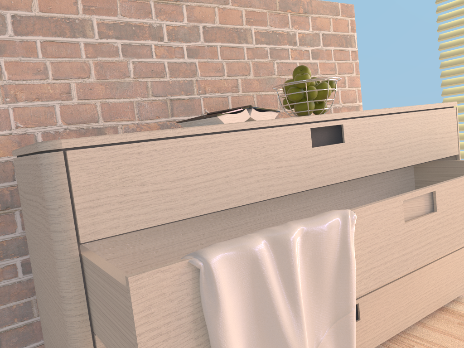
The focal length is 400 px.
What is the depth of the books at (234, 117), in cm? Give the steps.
Edges: (176, 122), (279, 112)
True span ≈ 24.8 cm
Span in the image = √((279 − 176)² + (122 − 112)²) = 103 px
Distance from the camera = focal length × true span ÷ span in the image = 400 × 24.8 ÷ 103 = 96.3 cm
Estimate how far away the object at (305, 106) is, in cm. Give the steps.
Edges: (294, 107), (314, 107)
True span ≈ 6.0 cm
Span in the image = 314 − 294 = 20 px
Distance from the camera = focal length × true span ÷ span in the image = 400 × 6.0 ÷ 20 = 120.0 cm
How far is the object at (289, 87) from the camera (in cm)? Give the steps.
Edges: (287, 80), (287, 93)
True span ≈ 4.0 cm
Span in the image = 93 − 80 = 13 px
Distance from the camera = focal length × true span ÷ span in the image = 400 × 4.0 ÷ 13 = 123.1 cm
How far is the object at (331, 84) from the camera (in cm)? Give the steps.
Edges: (320, 83), (335, 83)
True span ≈ 4.4 cm
Span in the image = 335 − 320 = 15 px
Distance from the camera = focal length × true span ÷ span in the image = 400 × 4.4 ÷ 15 = 117.3 cm
